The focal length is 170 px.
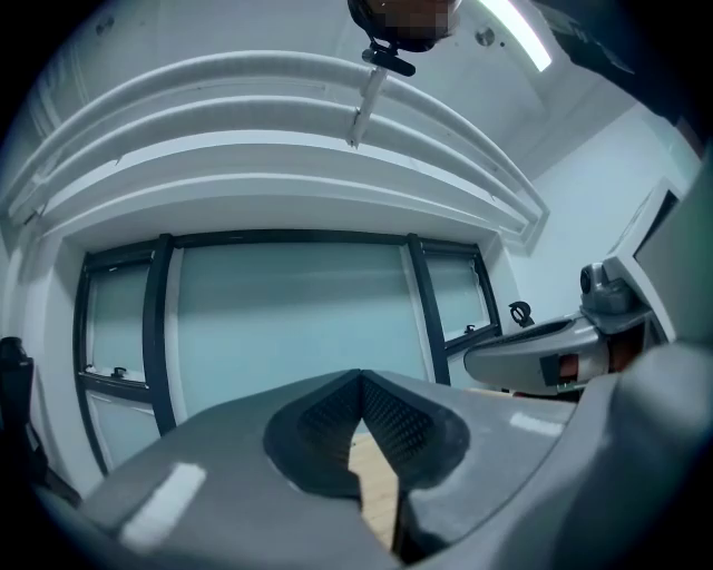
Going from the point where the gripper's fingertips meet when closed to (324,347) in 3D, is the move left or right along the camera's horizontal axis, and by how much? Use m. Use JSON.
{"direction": "left", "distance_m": 0.198}

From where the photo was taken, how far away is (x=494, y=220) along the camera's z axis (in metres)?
1.540

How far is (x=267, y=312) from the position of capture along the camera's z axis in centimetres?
84.6

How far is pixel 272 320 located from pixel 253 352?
0.200 metres

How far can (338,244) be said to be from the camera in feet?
3.644

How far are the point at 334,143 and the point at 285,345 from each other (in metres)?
1.094

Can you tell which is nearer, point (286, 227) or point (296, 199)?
point (296, 199)

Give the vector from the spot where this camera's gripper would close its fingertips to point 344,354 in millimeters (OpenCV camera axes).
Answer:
(-88, 344, 813)

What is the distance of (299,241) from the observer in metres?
1.001

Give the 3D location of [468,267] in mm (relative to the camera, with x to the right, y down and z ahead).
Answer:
(1121, -184, 1536)

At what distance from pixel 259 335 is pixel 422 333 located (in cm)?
103.5

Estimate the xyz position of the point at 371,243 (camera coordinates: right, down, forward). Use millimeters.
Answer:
(93, -309, 1193)

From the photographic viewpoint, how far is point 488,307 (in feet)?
4.705

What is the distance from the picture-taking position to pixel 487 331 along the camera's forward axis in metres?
1.306

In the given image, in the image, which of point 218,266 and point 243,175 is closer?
point 243,175

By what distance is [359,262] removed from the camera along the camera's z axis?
1.126 m

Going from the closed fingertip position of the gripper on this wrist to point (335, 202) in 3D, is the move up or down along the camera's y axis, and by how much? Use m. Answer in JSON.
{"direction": "up", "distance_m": 0.481}

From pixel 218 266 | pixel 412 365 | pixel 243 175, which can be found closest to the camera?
pixel 243 175

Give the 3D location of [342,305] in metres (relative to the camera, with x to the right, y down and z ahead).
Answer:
(-0.098, 0.121, 1.003)

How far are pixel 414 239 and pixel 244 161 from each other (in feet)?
3.954

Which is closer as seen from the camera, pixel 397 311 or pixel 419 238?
pixel 397 311

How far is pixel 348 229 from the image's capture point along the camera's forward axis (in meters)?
1.080

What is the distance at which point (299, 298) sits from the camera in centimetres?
92.5

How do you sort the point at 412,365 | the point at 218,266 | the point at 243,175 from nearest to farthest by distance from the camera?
1. the point at 243,175
2. the point at 218,266
3. the point at 412,365

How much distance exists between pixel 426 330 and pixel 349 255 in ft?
2.456

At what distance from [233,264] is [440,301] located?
147.0 cm

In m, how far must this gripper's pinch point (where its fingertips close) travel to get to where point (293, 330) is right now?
0.863
